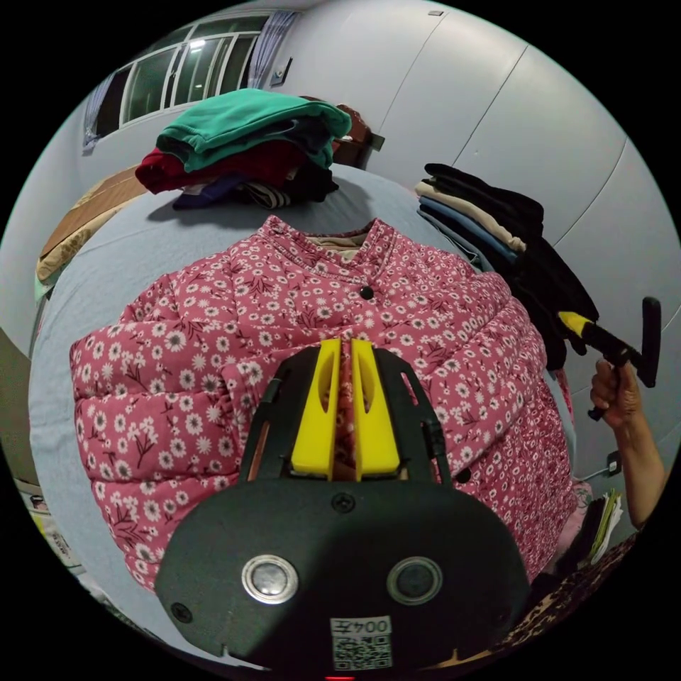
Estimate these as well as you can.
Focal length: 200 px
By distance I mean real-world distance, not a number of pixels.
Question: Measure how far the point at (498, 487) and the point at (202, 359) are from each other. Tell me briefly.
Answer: Just about 31.0 cm.

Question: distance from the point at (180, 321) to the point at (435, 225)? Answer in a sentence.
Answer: It's about 67.4 cm.

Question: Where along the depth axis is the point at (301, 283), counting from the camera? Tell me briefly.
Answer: Looks like 20.7 cm.

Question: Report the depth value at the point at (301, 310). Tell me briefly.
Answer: 19.1 cm or so.

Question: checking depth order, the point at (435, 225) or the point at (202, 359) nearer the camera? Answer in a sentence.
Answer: The closer one is the point at (202, 359).

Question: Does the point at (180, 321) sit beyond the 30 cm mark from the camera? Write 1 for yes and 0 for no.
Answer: 0

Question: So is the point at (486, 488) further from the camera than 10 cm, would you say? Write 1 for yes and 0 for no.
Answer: 1

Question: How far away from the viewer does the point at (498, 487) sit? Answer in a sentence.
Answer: I'd estimate 15.4 cm.

